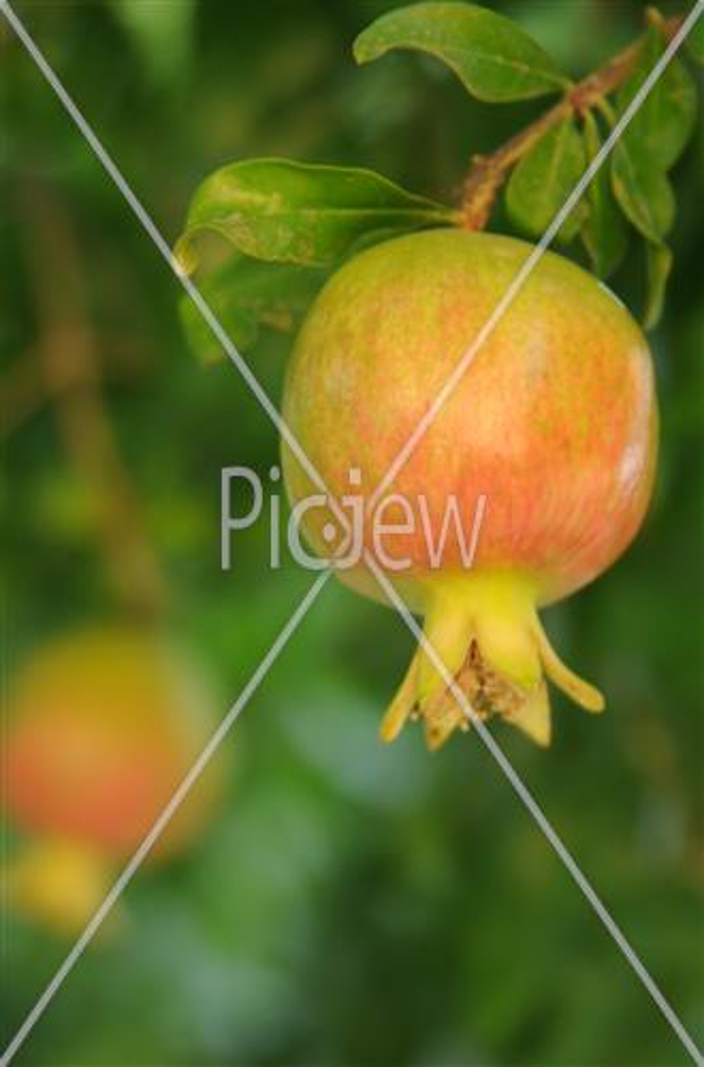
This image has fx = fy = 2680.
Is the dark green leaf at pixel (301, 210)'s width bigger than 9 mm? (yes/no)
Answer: yes
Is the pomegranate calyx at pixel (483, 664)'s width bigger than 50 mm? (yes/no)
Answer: no
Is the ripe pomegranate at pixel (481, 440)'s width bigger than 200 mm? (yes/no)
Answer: no
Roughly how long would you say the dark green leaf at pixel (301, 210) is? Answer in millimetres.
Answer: Looks like 57 mm.
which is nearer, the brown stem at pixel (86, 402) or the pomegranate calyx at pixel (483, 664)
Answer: The pomegranate calyx is closer to the camera.
